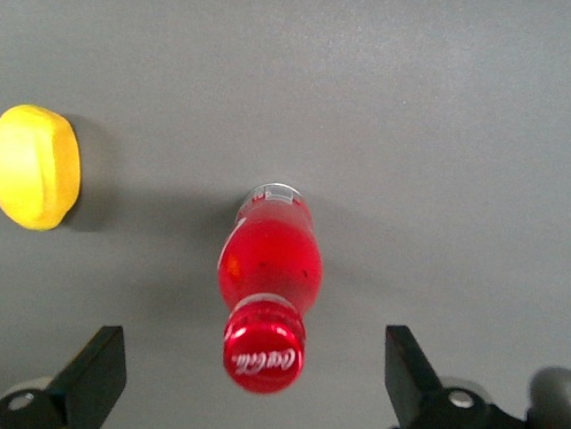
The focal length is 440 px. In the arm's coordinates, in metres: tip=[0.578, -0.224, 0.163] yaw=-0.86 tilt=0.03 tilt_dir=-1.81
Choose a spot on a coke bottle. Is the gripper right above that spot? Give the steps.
Coke bottle: pixel (271, 272)
Spot straight below the gripper: (249, 334)
Offset right in the picture ≈ 0.008 m
Offset up in the picture ≈ 0.015 m
Picture right, in the arm's axes = (cos(yaw), sin(yaw)) = (cos(-0.86), sin(-0.86)) = (0.652, -0.758)
Picture up, in the arm's axes = (-sin(yaw), cos(yaw)) = (0.758, 0.652)
Move = offset right × picture right + offset up × picture up = 0.008 × (0.652, -0.758) + 0.015 × (0.758, 0.652) = (0.017, 0.004) m
New position = tip + move = (0.578, -0.224) + (0.017, 0.004) = (0.595, -0.220) m
Distance to move = √(0.017² + 0.004²) = 0.017 m
Lined up (within 0.02 m)? 0.017 < 0.02, so yes
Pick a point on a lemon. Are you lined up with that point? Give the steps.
Lemon: pixel (36, 168)
Spot straight below the gripper: (249, 334)
Offset right in the picture ≈ -0.135 m
Offset up in the picture ≈ 0.047 m
Picture right, in the arm's axes = (cos(yaw), sin(yaw)) = (cos(-0.86), sin(-0.86)) = (0.652, -0.758)
Picture up, in the arm's axes = (-sin(yaw), cos(yaw)) = (0.758, 0.652)
Move = offset right × picture right + offset up × picture up = -0.135 × (0.652, -0.758) + 0.047 × (0.758, 0.652) = (-0.052, 0.133) m
New position = tip + move = (0.578, -0.224) + (-0.052, 0.133) = (0.526, -0.091) m
Distance to move = √((-0.052)² + 0.133²) = 0.143 m
Lined up (within 0.02 m)? 0.143 ≥ 0.02, so no
